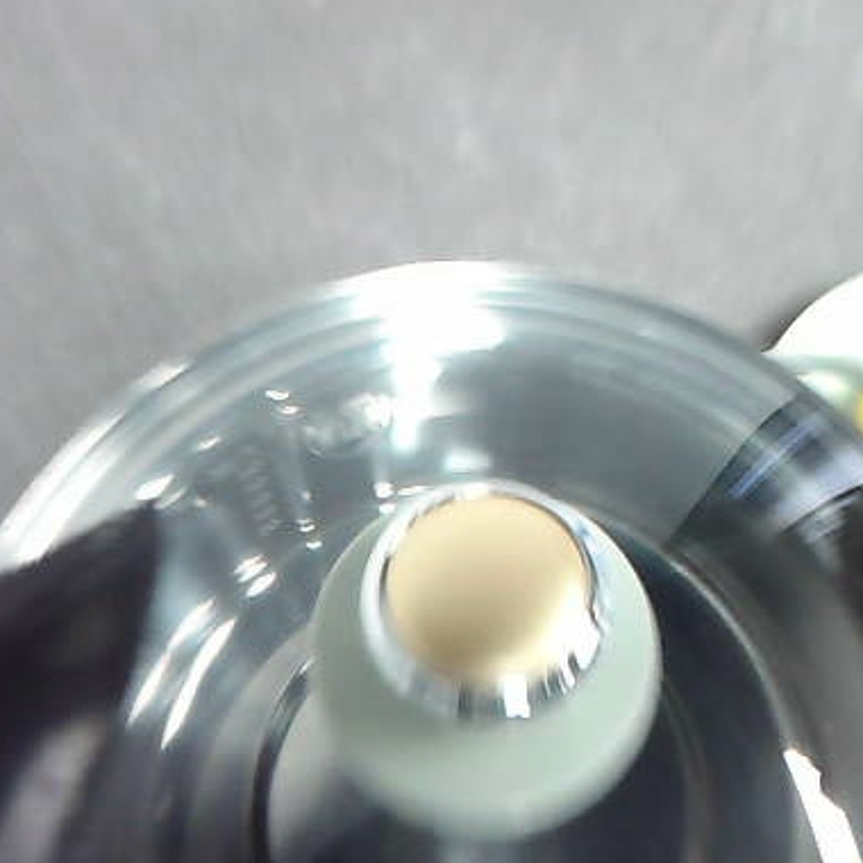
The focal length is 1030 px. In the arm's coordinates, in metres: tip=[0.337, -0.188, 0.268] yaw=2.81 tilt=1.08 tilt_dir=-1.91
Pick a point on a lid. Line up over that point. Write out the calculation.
Lid: pixel (500, 602)
Where the gripper would land: (497, 723)
Gap right in the image: about 0.001 m
Gap up in the image: about 0.019 m
Image right, in the arm's axes = (cos(yaw), sin(yaw)) = (cos(2.81), sin(2.81)) = (-0.946, 0.326)
Image up, in the arm's axes = (-sin(yaw), cos(yaw)) = (-0.326, -0.946)
Move = gap right * image right + gap up * image up = 0.001 * (-0.946, 0.326) + 0.019 * (-0.326, -0.946) = (-0.007, -0.018) m
Goal = tip + move = (0.337, -0.188) + (-0.007, -0.018) = (0.330, -0.206) m
Distance to move = sqrt((-0.007)^2 + (-0.018)^2) = 0.019 m
Lined up before moving (within 0.02 m)? 0.019 < 0.02, so yes
